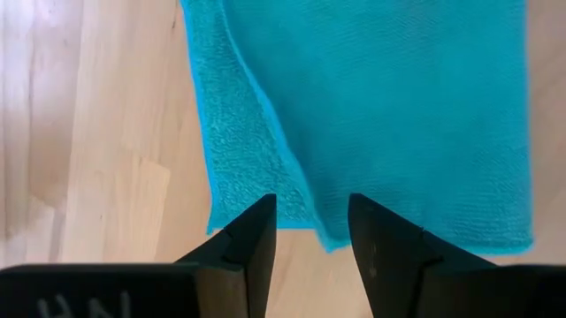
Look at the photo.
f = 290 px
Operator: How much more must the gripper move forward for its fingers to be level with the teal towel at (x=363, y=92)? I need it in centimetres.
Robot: roughly 4.4 cm
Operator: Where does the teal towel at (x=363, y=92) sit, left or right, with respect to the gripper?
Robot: right
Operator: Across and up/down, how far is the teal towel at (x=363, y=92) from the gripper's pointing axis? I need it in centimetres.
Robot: right by 2.7 cm / up by 4.0 cm
